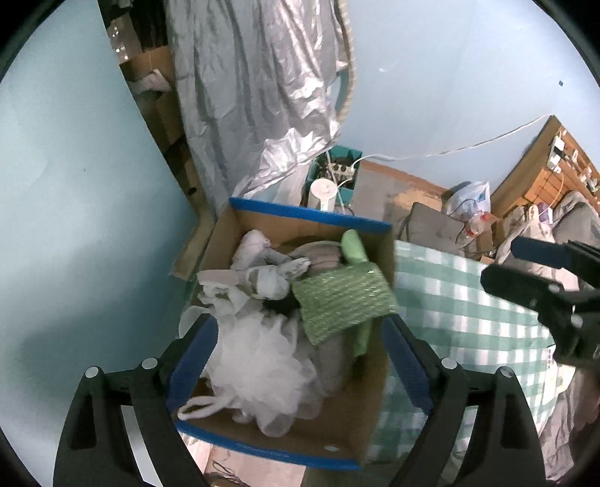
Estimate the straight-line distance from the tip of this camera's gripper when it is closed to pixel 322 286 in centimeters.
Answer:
12.9

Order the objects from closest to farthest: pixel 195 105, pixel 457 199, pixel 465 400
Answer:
pixel 465 400
pixel 195 105
pixel 457 199

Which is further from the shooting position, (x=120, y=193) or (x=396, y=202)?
(x=396, y=202)

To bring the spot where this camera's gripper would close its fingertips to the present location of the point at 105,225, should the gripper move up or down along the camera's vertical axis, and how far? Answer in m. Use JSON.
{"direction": "up", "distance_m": 0.063}

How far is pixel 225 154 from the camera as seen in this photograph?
316 millimetres

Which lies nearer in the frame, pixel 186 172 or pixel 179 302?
pixel 179 302

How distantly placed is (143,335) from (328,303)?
10.92 inches

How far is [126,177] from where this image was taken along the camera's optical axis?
0.608 feet

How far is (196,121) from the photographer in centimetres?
23.2

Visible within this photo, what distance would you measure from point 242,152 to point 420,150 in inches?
46.13

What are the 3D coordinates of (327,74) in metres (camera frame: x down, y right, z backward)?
(-0.617, 0.101, -0.618)

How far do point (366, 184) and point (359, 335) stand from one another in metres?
1.22

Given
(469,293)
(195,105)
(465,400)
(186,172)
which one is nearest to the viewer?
(465,400)

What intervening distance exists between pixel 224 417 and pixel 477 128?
4.799 feet

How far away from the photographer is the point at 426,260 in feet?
1.22

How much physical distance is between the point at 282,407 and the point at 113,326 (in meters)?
0.23

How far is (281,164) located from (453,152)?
1.14 metres

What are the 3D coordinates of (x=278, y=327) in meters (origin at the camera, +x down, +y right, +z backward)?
(0.083, -0.022, -0.240)

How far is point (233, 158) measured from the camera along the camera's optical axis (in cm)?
34.0

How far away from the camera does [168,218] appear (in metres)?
0.28

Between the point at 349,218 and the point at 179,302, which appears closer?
the point at 349,218

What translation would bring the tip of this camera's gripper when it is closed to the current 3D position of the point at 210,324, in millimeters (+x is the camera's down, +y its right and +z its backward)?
(0, -42, 30)

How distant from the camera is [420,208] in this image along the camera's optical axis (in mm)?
933

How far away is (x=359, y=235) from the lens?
308 millimetres

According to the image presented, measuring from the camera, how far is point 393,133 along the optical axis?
1.08 meters

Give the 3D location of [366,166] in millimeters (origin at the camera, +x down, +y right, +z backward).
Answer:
(-550, 435, -1356)

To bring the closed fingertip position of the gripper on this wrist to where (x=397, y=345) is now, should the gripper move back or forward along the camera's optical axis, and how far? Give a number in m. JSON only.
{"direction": "back", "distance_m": 0.042}
